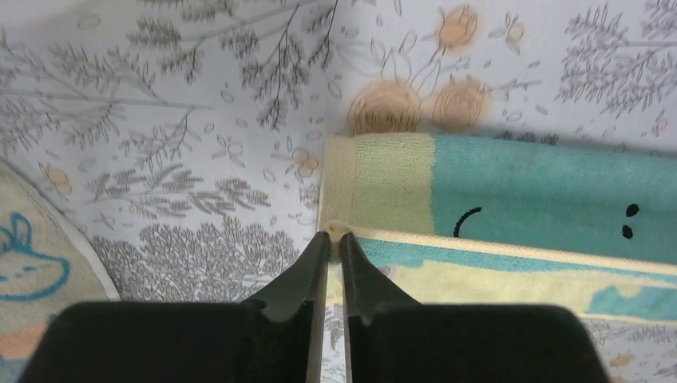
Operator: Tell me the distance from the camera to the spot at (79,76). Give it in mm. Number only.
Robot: 171
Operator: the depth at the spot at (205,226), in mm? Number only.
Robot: 219
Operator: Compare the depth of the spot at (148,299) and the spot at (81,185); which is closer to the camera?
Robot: spot at (81,185)
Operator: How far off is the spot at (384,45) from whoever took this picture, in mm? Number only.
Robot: 171
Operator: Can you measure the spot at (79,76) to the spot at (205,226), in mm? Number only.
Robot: 104
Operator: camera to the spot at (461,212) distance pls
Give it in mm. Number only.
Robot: 205
